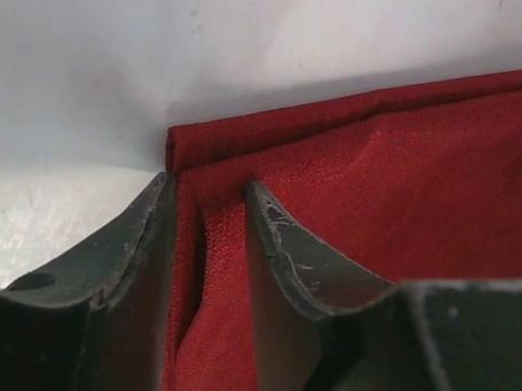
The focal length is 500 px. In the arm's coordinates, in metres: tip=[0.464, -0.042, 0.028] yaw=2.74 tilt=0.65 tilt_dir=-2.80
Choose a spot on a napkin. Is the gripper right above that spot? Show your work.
Napkin: pixel (414, 164)
Going straight down, the gripper lands at: (196, 179)
Offset right in the image ≈ 0.096 m
Offset up in the image ≈ -0.020 m (measured in the arm's xy plane; from this camera angle, the point appears above the landing spot)
Image right, in the arm's axes = (cos(yaw), sin(yaw)) = (cos(2.74), sin(2.74)) = (-0.920, 0.391)
Image up, in the arm's axes = (-sin(yaw), cos(yaw)) = (-0.391, -0.920)
Move = offset right * image right + offset up * image up = 0.096 * (-0.920, 0.391) + (-0.020) * (-0.391, -0.920) = (-0.081, 0.056) m
Target = tip + move = (0.464, -0.042) + (-0.081, 0.056) = (0.383, 0.014) m
Length of the move = sqrt((-0.081)^2 + 0.056^2) = 0.098 m
Lined up (within 0.02 m)? 0.098 >= 0.02, so no
